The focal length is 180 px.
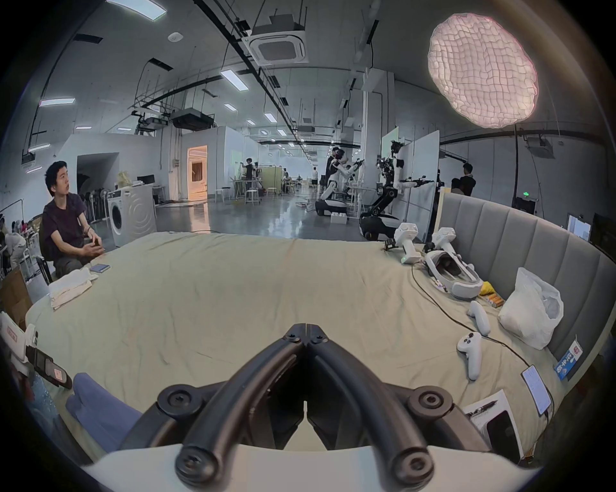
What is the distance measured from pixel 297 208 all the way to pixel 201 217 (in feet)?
8.139

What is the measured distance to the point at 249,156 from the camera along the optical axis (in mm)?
6720

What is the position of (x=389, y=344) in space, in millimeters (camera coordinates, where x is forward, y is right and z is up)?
(346, 184, -222)

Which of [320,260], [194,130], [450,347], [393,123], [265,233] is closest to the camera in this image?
[450,347]

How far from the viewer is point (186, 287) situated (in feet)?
1.612

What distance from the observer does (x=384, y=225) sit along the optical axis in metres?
2.412

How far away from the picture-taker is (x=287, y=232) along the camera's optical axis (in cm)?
292.0

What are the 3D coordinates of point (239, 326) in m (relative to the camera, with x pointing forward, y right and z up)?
(0.380, -0.161, -0.187)

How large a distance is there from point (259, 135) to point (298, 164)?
2131 mm

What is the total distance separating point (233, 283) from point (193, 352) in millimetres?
275

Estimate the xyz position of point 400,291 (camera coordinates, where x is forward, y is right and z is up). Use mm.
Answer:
(544, 308, -152)

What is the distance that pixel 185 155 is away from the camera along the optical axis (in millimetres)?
5620

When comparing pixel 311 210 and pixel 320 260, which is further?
pixel 311 210

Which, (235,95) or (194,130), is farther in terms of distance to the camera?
(194,130)

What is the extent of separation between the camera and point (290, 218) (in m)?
3.829

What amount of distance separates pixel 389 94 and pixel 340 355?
7.006 metres

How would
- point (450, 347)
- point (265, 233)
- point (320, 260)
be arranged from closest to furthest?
point (450, 347) → point (320, 260) → point (265, 233)

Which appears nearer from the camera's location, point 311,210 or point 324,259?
point 324,259

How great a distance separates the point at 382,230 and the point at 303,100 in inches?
249.85

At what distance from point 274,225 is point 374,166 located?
3.856m

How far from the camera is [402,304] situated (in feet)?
1.575

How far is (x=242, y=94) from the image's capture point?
4.688m

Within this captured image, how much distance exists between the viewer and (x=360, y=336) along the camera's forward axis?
0.373 m
